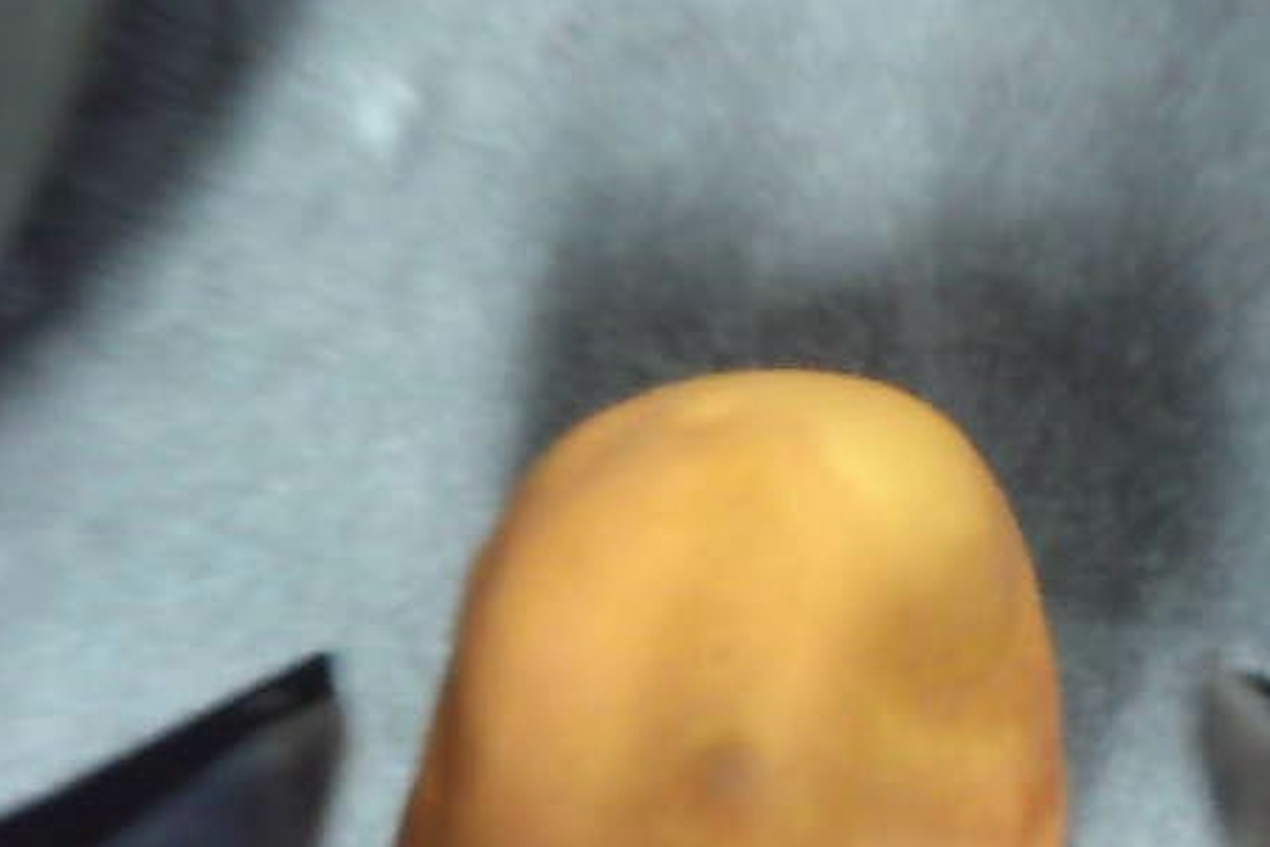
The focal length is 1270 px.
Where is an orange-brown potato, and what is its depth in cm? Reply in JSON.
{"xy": [742, 769], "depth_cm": 9.9}
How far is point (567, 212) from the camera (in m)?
0.153
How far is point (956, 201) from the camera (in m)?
0.146
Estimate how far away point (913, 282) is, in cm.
14.7
